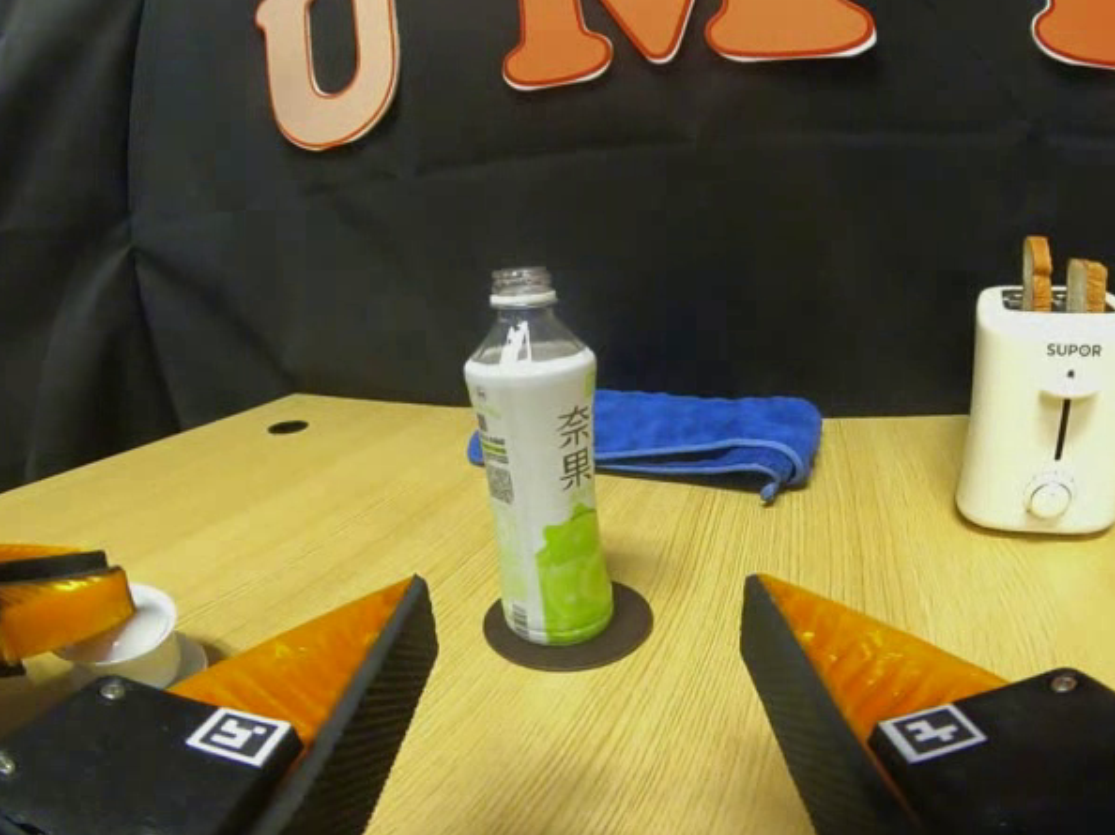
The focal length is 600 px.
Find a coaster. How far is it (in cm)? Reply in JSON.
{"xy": [577, 659], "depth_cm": 25.2}
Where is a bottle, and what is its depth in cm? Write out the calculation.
Position in the image: (537, 485)
Endpoints: (481, 461), (594, 453)
Span in pixels = sqrt((594 - 481)^2 + (461 - 453)^2) = 113 px
Actual span: about 4.7 cm
Distance from the camera = focal length * actual span / span in pixels = 600 * 4.7 / 113 = 25.0 cm
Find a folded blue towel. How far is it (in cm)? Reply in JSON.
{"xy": [699, 438], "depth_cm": 45.3}
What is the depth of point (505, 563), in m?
0.260
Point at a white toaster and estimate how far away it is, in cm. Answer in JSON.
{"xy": [1055, 413], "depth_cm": 25.8}
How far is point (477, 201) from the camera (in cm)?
60.4
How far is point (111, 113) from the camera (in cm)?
69.5
